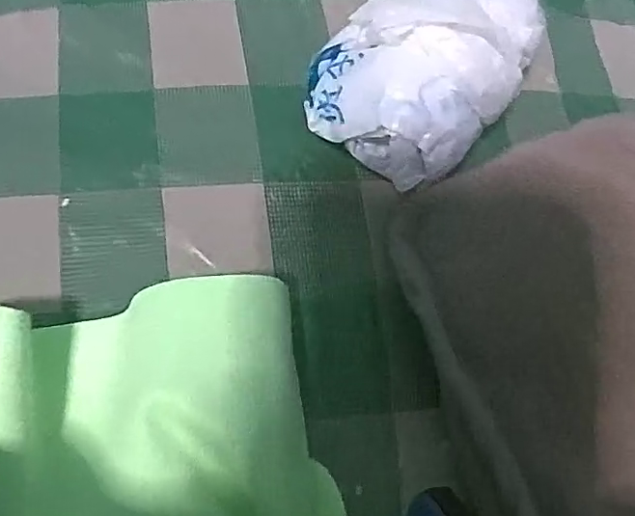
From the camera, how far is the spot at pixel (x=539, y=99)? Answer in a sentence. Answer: The spot at pixel (x=539, y=99) sits 8.1 in from the camera.
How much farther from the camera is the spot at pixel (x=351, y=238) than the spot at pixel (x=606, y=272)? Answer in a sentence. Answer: The spot at pixel (x=351, y=238) sits deeper in the scene than the spot at pixel (x=606, y=272), by 1.4 in.
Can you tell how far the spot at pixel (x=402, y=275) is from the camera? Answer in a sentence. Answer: By my estimate, the spot at pixel (x=402, y=275) is 6.8 in from the camera.
